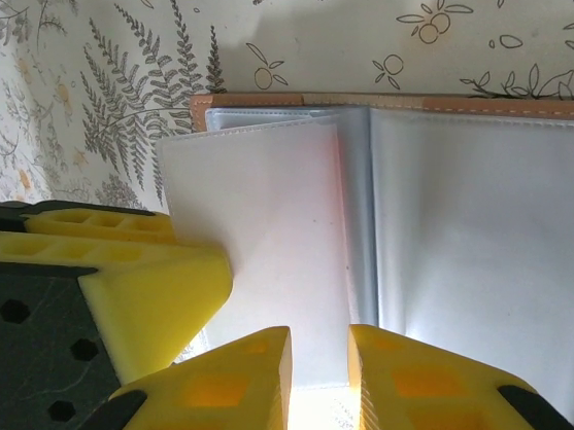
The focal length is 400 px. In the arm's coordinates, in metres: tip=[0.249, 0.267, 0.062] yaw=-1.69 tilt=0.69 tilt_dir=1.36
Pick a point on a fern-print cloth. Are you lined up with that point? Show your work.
Fern-print cloth: pixel (102, 35)
Spot straight below the gripper: (401, 270)
Offset right in the picture ≈ -0.175 m
Offset up in the picture ≈ 0.068 m
Picture right, in the arm's axes = (cos(yaw), sin(yaw)) = (cos(-1.69), sin(-1.69)) = (-0.119, -0.993)
Picture up, in the arm's axes = (-sin(yaw), cos(yaw)) = (0.993, -0.119)
Move = offset right × picture right + offset up × picture up = -0.175 × (-0.119, -0.993) + 0.068 × (0.993, -0.119) = (0.088, 0.166) m
New position = tip + move = (0.249, 0.267) + (0.088, 0.166) = (0.337, 0.433) m
Distance to move = √(0.088² + 0.166²) = 0.188 m
Lined up (within 0.02 m)? 0.188 ≥ 0.02, so no
